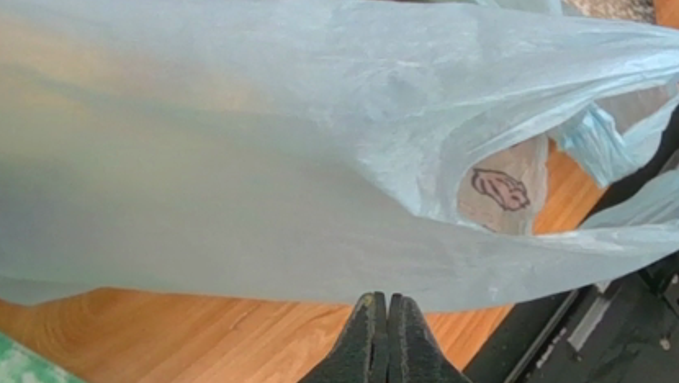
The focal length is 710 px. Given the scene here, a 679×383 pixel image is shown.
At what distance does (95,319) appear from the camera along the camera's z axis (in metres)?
0.342

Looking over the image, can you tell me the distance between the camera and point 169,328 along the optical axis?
1.169 feet

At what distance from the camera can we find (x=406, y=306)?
13.7 centimetres

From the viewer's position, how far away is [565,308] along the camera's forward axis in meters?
0.501

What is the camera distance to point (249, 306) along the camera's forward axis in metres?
0.379

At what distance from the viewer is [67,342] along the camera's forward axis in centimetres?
33.3

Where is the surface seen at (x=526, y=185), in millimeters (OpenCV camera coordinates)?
(119, -4, 442)

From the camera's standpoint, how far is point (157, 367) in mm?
348

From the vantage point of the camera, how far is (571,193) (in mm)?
535

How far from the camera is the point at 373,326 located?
0.406ft

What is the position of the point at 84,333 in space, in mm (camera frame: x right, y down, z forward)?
(-119, 67, 338)

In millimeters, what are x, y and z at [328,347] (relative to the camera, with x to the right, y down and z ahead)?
(-6, 88, 394)
